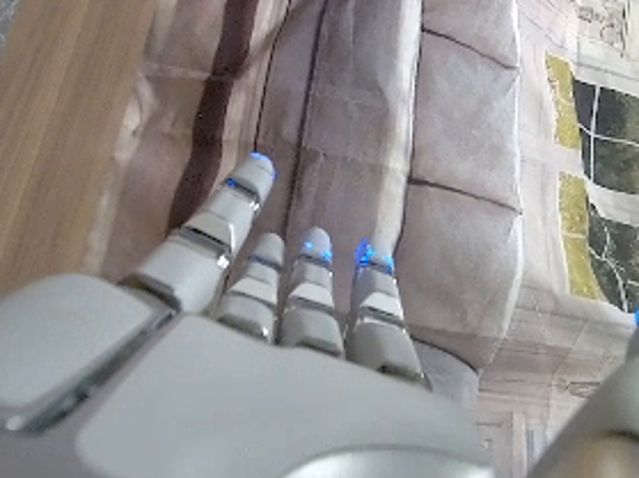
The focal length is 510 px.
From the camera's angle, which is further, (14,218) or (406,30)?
(406,30)

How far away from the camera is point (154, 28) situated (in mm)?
596

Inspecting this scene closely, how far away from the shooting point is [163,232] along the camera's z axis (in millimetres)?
526

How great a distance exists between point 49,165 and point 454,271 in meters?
0.377

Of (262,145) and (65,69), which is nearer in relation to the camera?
(65,69)

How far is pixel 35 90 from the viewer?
1.154 ft

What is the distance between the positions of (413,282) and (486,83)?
0.259 meters

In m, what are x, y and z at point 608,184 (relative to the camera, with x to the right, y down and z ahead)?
(0.420, -0.074, 0.703)

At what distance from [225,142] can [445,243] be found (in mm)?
252

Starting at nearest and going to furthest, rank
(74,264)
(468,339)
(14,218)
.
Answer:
(14,218) → (74,264) → (468,339)

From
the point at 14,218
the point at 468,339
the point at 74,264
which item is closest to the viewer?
the point at 14,218

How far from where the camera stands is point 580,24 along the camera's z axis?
0.742 meters

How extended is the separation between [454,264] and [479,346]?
9.7cm

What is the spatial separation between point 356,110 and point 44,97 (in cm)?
29.8

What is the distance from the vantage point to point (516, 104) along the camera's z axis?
62.1 cm

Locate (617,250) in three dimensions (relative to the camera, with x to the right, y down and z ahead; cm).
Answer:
(41.6, 1.5, 67.6)

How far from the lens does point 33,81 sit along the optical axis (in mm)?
346

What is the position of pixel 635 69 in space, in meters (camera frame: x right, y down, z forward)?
(0.488, -0.241, 0.741)

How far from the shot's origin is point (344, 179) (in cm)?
53.4

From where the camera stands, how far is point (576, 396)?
611mm

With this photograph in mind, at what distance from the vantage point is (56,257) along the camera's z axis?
0.453m

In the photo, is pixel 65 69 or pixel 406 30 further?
pixel 406 30

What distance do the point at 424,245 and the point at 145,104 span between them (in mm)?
335
